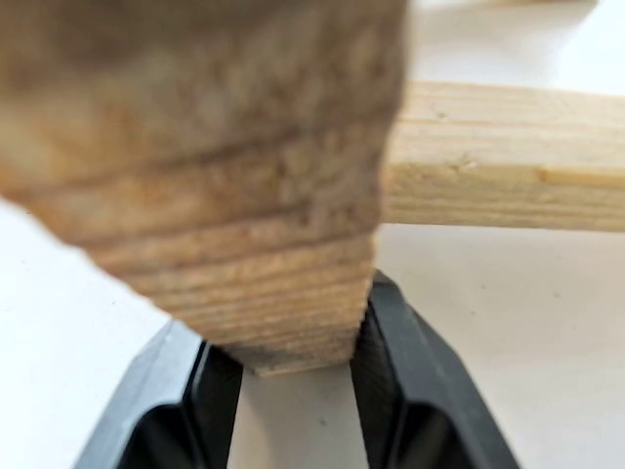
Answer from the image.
Q1. Tell me the distance from the camera to the point at x=253, y=405.
A1. about 3.2 inches

Q2. Tell me the distance from the camera to the board at x=216, y=177.
A2. about 1.4 inches

Q3. Tell me the distance from the camera to the point at x=435, y=335.
A3. about 2.4 inches

Q4. Tell me the distance from the camera to the point at x=176, y=309.
A4. about 2.2 inches

Q5. Tell me the distance from the camera to the point at x=271, y=401.
A5. about 3.2 inches

Q6. Tell me the distance from the camera to the point at x=520, y=147.
A6. about 3.2 inches

